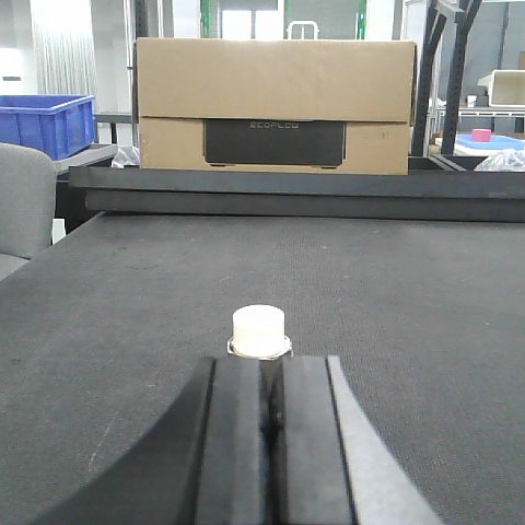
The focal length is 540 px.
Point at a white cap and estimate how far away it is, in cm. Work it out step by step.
Pixel: (258, 326)
Opposite edges: (231, 328), (286, 334)
Size in the image = √((286 - 231)² + (334 - 328)²) = 55 px
Real size ≈ 3.4 cm
Depth = focal length × real size / size in the image = 540 × 3.4 / 55 = 33.4 cm
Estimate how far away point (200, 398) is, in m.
0.09
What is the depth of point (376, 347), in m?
0.48
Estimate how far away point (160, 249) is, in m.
0.75
